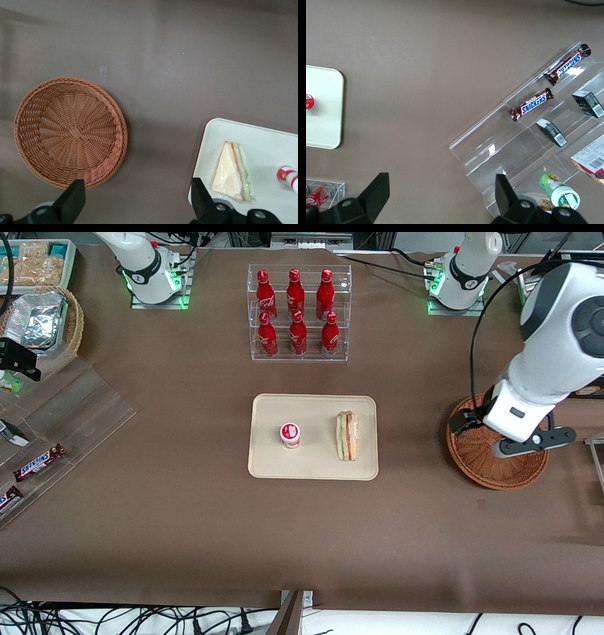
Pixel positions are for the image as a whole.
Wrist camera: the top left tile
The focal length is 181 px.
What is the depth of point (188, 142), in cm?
50.4
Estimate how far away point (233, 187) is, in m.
0.47
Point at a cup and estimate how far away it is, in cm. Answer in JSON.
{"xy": [288, 176], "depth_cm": 46.5}
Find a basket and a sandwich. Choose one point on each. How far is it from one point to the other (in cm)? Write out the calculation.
Basket: pixel (70, 130), depth: about 49.7 cm
Sandwich: pixel (232, 170), depth: about 47.0 cm
Gap in the image plane: about 44.7 cm
Depth gap = 49.7 - 47.0 = 2.7 cm
Total distance = sqrt(gap in the image plane^2 + depth gap^2) = sqrt(44.7^2 + 2.7^2) = 44.8 cm
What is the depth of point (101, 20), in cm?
47.6
